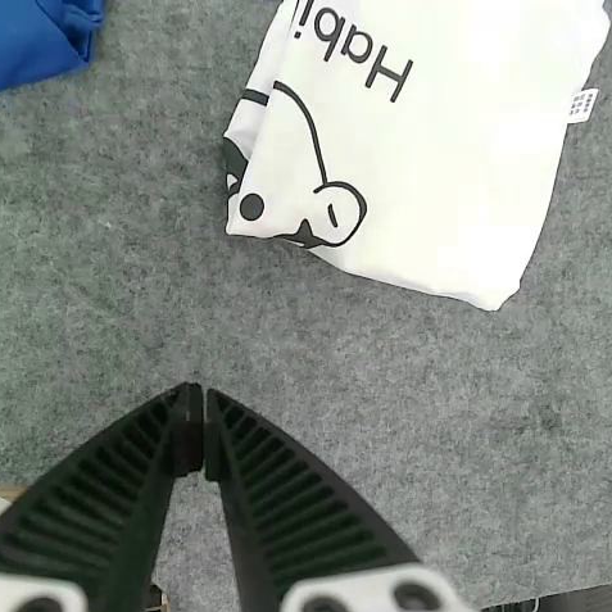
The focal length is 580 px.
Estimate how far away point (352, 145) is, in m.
0.239
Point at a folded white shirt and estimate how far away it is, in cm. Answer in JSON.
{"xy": [425, 141], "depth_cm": 24.5}
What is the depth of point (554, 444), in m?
0.314
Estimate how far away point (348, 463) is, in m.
0.287
